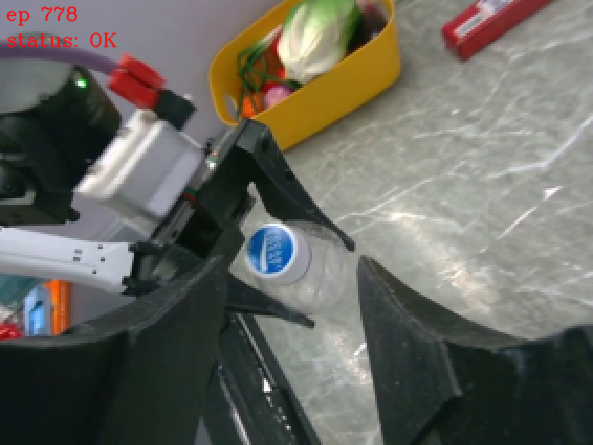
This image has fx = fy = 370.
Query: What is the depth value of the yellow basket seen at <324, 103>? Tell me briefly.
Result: 56.9 centimeters or so.
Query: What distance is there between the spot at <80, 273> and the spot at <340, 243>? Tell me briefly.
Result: Approximately 38.3 centimeters.
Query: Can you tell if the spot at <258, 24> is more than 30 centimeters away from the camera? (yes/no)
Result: Yes
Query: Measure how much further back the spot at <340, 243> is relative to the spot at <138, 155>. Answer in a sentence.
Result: Depth difference is 9.7 centimeters.
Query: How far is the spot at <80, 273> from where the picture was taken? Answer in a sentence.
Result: I'd say 46.0 centimeters.
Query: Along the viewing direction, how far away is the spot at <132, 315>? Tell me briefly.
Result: Roughly 8.5 centimeters from the viewpoint.
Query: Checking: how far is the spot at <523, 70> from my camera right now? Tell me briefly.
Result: Roughly 51.5 centimeters from the viewpoint.
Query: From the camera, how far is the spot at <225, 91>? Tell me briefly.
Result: Depth: 65.8 centimeters.
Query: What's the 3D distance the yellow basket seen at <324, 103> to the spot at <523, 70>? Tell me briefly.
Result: 28.7 centimeters
